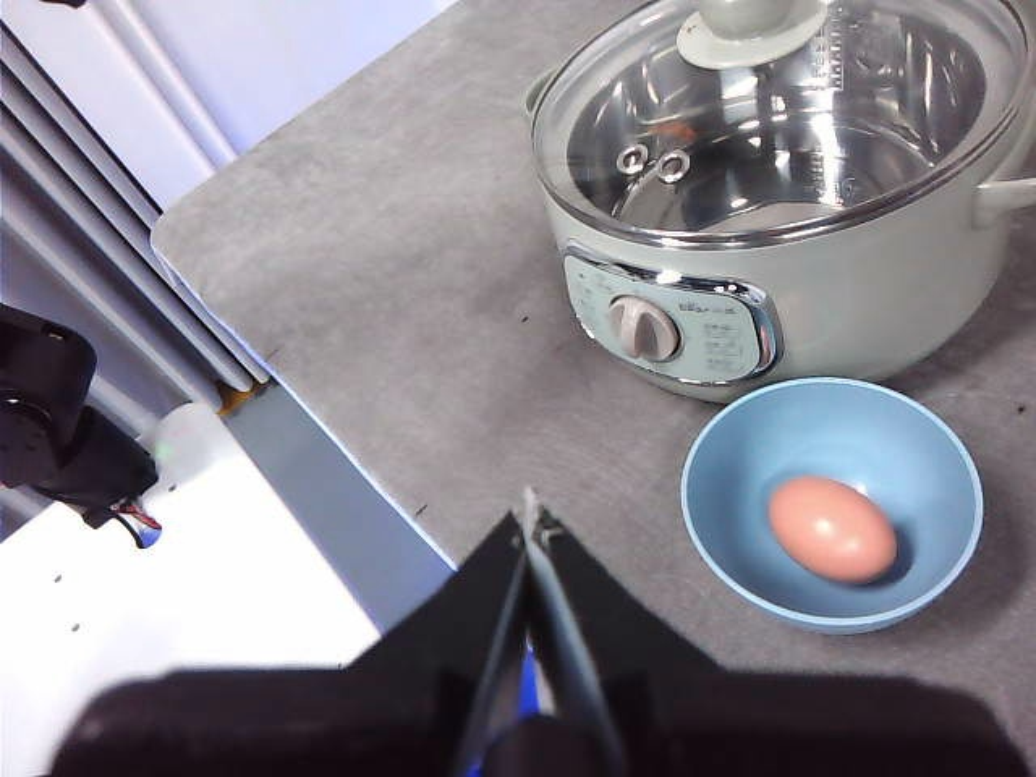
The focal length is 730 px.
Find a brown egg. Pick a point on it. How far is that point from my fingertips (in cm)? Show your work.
Where the fingertips would meet: at (530, 527), depth: about 13.4 cm
Brown egg: at (829, 528), depth: about 32.9 cm
Forward = object depth - fingertip depth = 32.9 - 13.4 = 19.5 cm
Right of the fingertips: about 13.4 cm
Down from the fingertips: about 3.8 cm
Total distance = sqrt(forward^2 + right^2 + down^2) = sqrt(19.5^2 + 13.4^2 + 3.8^2) = 24.0 cm
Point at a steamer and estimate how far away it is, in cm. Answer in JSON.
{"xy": [680, 259], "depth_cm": 32.7}
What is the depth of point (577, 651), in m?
0.084
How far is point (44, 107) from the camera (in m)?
1.229
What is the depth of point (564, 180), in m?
0.391
